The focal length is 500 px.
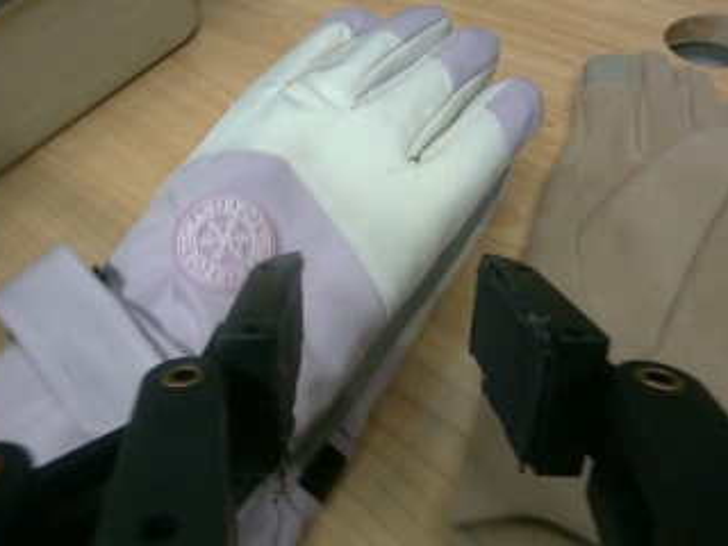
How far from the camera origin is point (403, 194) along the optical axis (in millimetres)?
147

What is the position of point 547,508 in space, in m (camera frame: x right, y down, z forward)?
(0.055, 0.071, 0.151)

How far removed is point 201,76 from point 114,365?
0.788 feet

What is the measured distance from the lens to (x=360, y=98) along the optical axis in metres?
0.16

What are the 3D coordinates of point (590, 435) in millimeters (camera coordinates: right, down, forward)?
(34, 25, 77)

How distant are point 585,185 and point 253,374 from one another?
188mm

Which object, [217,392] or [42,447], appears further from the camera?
[42,447]

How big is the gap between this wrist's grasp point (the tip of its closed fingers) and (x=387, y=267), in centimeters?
2.9

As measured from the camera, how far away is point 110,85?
304 millimetres

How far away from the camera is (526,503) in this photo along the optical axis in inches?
6.02

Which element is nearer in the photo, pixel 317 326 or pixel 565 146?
pixel 317 326

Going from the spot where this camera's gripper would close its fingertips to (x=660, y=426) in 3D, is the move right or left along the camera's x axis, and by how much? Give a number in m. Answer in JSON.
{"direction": "right", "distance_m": 0.032}

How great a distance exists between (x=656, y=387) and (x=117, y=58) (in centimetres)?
33.6

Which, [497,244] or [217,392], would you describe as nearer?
[217,392]

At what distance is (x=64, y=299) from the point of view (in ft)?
0.45

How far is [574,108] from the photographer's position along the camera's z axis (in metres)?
0.26

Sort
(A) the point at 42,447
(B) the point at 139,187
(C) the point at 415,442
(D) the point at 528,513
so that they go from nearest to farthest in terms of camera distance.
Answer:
(A) the point at 42,447, (D) the point at 528,513, (C) the point at 415,442, (B) the point at 139,187

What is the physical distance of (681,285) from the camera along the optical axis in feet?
0.60

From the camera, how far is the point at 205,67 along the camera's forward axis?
316mm

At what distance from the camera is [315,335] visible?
0.381 feet

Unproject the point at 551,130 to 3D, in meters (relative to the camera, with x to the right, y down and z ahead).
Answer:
(0.094, -0.071, 0.251)

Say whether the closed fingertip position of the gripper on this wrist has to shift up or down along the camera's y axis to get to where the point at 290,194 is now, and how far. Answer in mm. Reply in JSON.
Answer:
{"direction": "up", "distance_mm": 30}

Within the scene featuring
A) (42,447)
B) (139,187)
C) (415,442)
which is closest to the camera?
(42,447)

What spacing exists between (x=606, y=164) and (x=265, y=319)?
19.2 cm

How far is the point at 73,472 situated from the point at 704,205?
21.7 cm

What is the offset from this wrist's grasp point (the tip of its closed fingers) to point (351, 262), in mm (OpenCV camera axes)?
(-7, -9, 27)

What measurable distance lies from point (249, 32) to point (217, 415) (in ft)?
1.09
